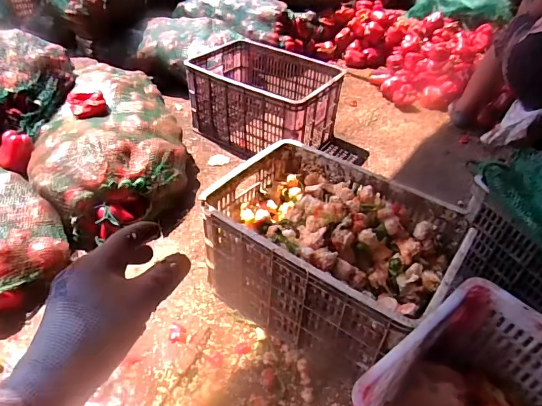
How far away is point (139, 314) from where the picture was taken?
0.907ft

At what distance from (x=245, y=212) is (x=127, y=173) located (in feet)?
1.324

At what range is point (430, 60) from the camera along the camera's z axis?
7.332 ft

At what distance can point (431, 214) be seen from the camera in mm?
904

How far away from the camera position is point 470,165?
42.55 inches

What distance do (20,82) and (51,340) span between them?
1.341 m

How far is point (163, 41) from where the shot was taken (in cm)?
187.7

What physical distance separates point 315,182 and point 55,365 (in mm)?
831

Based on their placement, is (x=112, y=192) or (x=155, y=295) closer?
(x=155, y=295)

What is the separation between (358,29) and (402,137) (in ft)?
3.153

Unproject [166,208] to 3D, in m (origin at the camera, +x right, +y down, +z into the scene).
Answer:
(-0.326, 0.018, 1.226)

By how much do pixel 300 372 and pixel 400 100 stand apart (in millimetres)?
1545

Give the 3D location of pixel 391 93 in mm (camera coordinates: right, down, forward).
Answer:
(621, -563, 2022)

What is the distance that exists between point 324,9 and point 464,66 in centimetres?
87.0

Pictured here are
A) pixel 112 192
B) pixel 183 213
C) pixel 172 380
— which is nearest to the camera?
pixel 172 380

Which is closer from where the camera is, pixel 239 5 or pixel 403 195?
pixel 403 195

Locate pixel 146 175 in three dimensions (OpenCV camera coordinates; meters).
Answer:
(-0.362, -0.080, 1.145)

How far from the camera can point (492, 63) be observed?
63.88 inches

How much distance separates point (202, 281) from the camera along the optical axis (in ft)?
3.486

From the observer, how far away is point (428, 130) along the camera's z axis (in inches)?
72.20

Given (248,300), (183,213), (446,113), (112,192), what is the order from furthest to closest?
1. (446,113)
2. (183,213)
3. (112,192)
4. (248,300)

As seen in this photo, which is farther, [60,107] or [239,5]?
[239,5]

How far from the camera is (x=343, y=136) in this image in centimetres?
172.2
